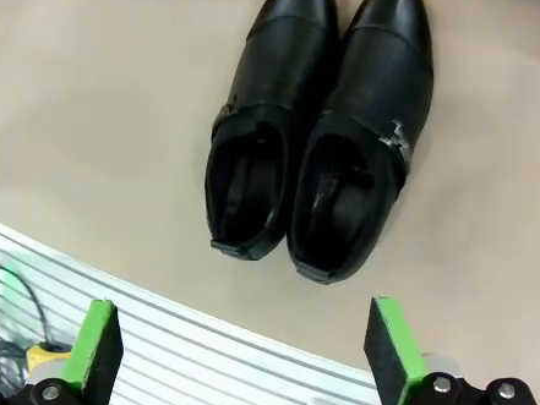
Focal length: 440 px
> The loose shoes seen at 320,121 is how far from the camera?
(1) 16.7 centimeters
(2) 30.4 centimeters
(2)
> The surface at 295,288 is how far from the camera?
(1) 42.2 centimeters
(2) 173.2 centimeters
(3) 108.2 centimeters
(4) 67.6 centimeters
(1)
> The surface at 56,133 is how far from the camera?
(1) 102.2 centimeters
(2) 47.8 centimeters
(2)
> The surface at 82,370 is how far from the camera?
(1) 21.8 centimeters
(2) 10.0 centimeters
(2)
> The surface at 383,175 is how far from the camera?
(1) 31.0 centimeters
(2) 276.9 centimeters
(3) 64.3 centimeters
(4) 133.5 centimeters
(1)
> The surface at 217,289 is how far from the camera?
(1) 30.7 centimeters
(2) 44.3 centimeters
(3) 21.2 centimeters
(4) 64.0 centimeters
(2)
